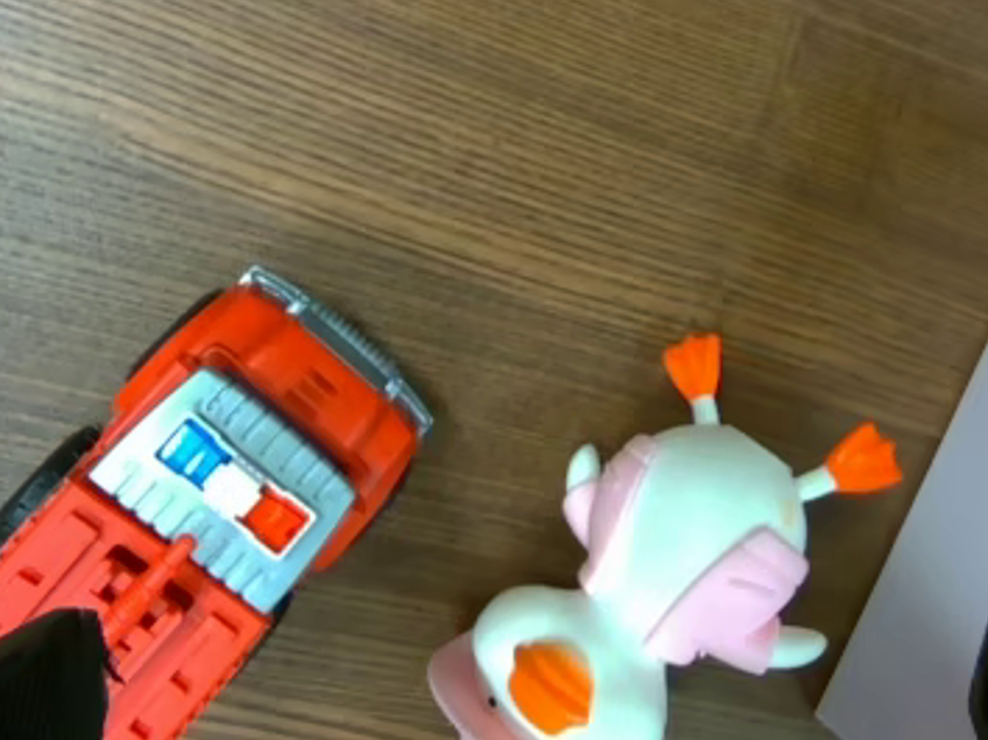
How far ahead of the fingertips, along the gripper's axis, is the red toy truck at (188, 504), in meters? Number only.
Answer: 0.059
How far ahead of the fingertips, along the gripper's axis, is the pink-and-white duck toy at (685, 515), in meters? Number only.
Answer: 0.098
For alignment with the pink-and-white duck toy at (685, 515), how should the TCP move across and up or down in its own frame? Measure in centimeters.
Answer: right 3.3, then down 5.7
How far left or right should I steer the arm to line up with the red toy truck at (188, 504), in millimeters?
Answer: left 62
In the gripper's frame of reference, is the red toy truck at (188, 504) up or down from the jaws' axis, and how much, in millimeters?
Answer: down 25
